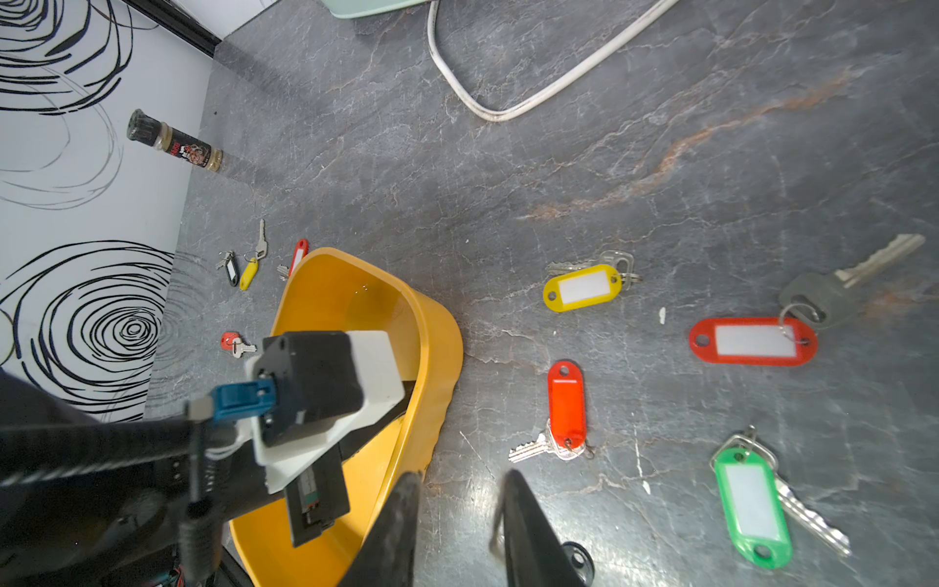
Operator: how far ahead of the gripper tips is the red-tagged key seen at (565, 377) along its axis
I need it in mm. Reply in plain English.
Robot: In the pointing direction, the distance still to close between the jaws and the red-tagged key seen at (565, 377) is 104 mm.
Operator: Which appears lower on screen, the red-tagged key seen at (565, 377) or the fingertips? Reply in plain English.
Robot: In the image, the fingertips appear lower than the red-tagged key seen at (565, 377).
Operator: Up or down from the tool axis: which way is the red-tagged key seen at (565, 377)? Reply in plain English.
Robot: To aim directly at the red-tagged key seen at (565, 377), the end effector must shift, in its own frame, down.
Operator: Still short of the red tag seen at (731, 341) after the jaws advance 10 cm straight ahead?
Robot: no
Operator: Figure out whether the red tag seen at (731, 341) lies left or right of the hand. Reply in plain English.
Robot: To reach the red tag seen at (731, 341), the hand has to go right.
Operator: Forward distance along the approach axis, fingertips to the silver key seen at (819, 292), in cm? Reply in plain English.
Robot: The approach-axis offset between the TCP and the silver key seen at (819, 292) is 7.8 cm.
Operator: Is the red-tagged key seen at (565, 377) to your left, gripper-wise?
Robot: no
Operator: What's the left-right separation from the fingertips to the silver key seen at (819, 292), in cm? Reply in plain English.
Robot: With respect to the gripper tips, the lateral displacement of the silver key seen at (819, 292) is 16.9 cm to the right.
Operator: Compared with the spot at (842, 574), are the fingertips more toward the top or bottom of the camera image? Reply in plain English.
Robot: The fingertips are nearer the top of the camera image than the spot at (842, 574).
